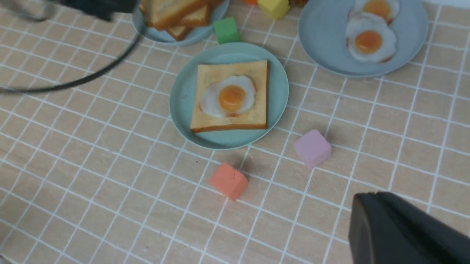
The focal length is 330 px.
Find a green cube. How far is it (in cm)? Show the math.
Position in the image: (227, 35)
Endpoints: (223, 19), (229, 42)
Apparent size = sqrt((229 - 223)**2 + (42 - 19)**2) = 24 px
Real size ~ 3.9 cm
Depth = focal length * real size / apparent size = 330 * 3.9 / 24 = 53.6 cm
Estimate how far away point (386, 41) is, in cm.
49.5
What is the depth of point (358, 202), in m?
0.10
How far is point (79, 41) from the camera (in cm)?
66.1
